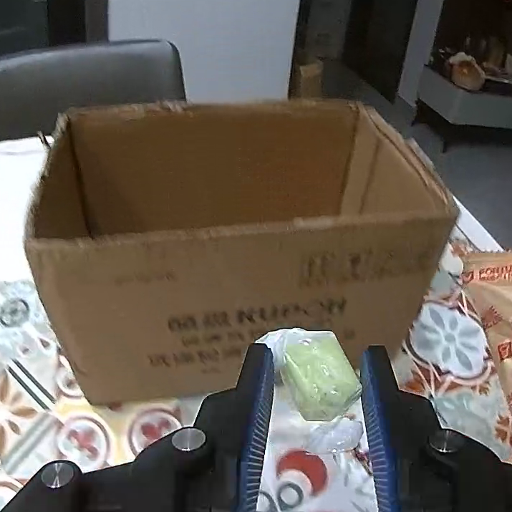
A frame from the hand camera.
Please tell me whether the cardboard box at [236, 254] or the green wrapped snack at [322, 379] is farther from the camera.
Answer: The cardboard box.
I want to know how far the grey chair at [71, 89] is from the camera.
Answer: 21.8 inches.
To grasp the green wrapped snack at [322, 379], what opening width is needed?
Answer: 0.8 inches.
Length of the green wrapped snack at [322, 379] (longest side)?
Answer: 1.2 inches.
